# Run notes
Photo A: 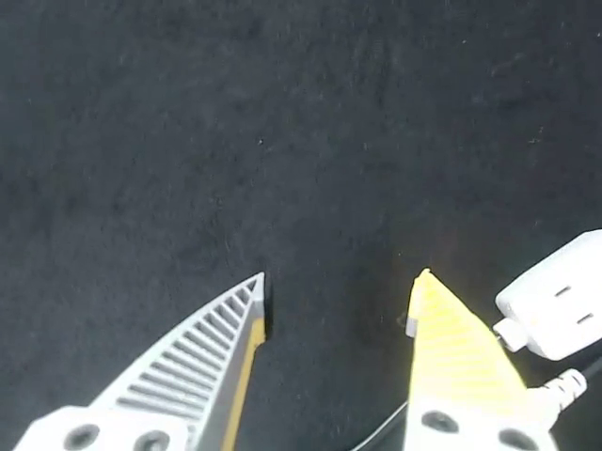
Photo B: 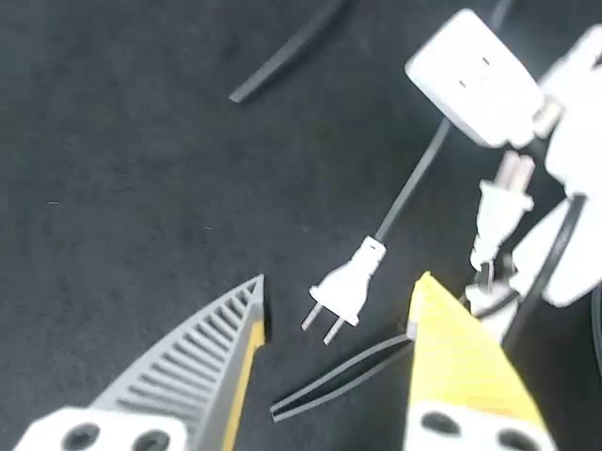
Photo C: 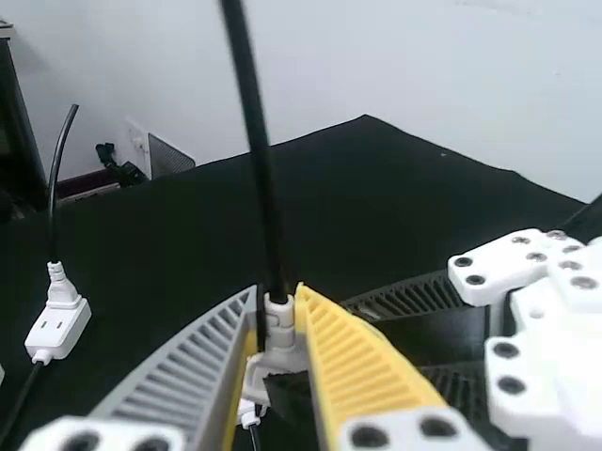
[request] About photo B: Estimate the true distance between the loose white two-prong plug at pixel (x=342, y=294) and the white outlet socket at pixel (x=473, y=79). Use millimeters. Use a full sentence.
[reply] Going straight from the loose white two-prong plug at pixel (x=342, y=294) to the white outlet socket at pixel (x=473, y=79) covers 104 millimeters.
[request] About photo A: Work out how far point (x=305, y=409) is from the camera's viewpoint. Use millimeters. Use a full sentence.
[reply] The image puts point (x=305, y=409) at a depth of 171 millimeters.
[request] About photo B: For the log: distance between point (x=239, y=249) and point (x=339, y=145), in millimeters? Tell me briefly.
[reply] Straight-line distance, point (x=239, y=249) to point (x=339, y=145): 68 millimeters.
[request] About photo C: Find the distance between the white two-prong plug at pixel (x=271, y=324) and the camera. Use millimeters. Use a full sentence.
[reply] The distance between the lens and the white two-prong plug at pixel (x=271, y=324) is 122 millimeters.
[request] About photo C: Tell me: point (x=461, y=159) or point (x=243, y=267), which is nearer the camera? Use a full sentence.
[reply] The nearer to the camera, of point (x=461, y=159) and point (x=243, y=267), is point (x=243, y=267).
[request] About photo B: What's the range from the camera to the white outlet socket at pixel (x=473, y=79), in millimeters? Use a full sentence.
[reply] The z-distance from the camera to the white outlet socket at pixel (x=473, y=79) is 167 millimeters.
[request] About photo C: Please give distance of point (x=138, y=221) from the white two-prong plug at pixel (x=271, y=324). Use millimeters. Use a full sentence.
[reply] As the crow flies, point (x=138, y=221) to the white two-prong plug at pixel (x=271, y=324) is 379 millimeters.
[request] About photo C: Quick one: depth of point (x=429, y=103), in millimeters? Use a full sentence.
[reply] Point (x=429, y=103) has a depth from the camera of 675 millimeters.
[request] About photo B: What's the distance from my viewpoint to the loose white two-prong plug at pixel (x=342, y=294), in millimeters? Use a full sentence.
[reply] The loose white two-prong plug at pixel (x=342, y=294) lies at roughly 193 millimeters from the camera.
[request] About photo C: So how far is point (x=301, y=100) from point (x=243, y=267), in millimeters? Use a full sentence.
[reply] Point (x=301, y=100) and point (x=243, y=267) are 540 millimeters apart.
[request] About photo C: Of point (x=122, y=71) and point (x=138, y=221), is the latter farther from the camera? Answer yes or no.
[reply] no
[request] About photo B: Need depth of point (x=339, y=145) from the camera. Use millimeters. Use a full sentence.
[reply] The z-distance from the camera to point (x=339, y=145) is 195 millimeters.
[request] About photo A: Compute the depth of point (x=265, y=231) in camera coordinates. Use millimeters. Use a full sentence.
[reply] The camera sees point (x=265, y=231) at a depth of 183 millimeters.
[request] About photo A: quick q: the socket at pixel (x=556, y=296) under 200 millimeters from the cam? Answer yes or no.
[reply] yes
